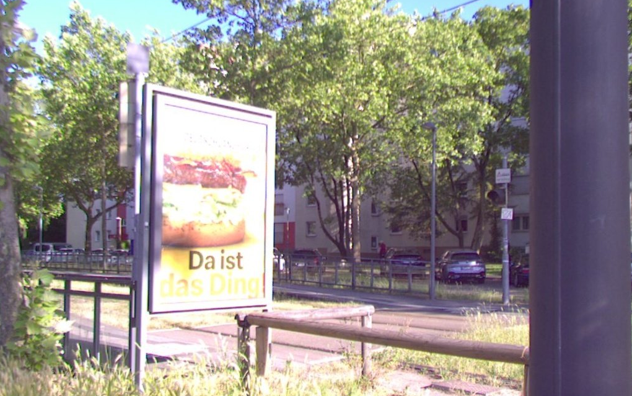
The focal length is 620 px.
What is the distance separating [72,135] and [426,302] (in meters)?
30.1

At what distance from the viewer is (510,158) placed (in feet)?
134

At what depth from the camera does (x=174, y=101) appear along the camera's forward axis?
5.65 m

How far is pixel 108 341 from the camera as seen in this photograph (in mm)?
9050

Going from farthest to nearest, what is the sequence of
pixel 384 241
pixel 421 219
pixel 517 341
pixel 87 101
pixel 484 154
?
pixel 384 241
pixel 421 219
pixel 484 154
pixel 87 101
pixel 517 341

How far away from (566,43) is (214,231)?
4.27 metres

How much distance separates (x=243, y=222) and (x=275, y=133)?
0.96m

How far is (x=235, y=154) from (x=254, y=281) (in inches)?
48.0

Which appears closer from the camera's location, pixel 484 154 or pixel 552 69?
pixel 552 69

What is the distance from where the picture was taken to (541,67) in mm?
2038

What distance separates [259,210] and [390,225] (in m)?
40.7

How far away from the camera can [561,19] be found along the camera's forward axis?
77.7 inches

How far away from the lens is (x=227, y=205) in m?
5.98

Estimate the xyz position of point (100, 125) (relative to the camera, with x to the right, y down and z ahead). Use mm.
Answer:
(-10766, -3517, 32013)

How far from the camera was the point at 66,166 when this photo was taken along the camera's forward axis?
124ft

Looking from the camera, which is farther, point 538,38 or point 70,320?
point 70,320

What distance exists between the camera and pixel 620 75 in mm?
1912

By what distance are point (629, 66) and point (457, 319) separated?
10.8 meters

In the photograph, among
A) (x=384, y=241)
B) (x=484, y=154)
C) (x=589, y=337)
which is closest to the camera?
(x=589, y=337)

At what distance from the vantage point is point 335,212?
51417 millimetres

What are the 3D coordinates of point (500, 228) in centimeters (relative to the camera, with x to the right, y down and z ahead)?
(1401, 229, 4620)

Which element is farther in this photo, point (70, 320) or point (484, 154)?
point (484, 154)

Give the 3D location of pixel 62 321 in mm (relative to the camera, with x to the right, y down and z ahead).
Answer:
(-2211, 1052, 5505)
